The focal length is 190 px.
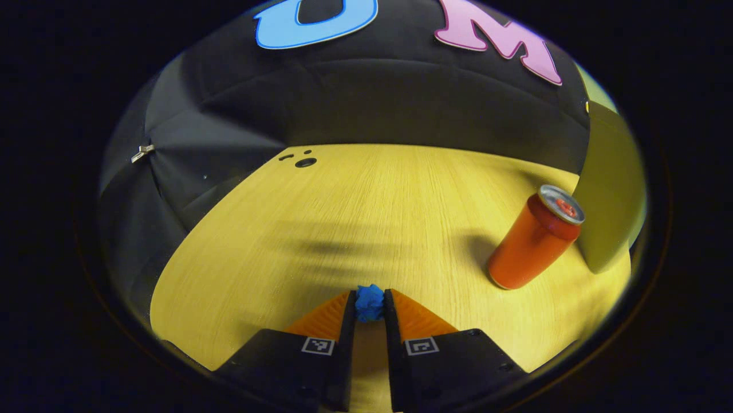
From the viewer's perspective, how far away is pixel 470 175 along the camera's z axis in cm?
31.2

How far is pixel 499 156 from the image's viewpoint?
39.7cm

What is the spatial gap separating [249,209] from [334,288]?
0.212m

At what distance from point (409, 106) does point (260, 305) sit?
458mm

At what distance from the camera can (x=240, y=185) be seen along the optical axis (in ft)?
1.094

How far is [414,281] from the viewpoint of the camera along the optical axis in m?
0.158

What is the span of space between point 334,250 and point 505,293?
0.640 feet

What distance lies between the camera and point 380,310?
115 millimetres

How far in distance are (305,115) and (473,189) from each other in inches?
16.44

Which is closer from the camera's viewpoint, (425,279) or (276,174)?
(425,279)

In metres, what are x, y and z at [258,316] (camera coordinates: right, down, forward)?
(-0.103, 0.115, 0.126)

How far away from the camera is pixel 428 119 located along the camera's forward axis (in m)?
0.352

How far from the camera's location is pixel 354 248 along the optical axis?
0.195 meters

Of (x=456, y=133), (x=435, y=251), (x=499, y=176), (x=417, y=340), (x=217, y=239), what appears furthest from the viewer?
(x=456, y=133)

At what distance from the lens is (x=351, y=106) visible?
1.158 ft

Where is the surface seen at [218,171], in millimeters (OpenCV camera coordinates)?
(-462, -141, 426)

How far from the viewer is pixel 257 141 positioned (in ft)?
1.427

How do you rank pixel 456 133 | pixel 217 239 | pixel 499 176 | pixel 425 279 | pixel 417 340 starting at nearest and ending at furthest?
pixel 417 340 < pixel 425 279 < pixel 217 239 < pixel 499 176 < pixel 456 133

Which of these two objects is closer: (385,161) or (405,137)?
(385,161)

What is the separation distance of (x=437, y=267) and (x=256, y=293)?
0.189 m

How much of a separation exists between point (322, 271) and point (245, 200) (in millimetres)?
225

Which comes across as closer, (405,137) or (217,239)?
(217,239)

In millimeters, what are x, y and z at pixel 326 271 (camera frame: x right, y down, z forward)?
(-39, 68, 173)
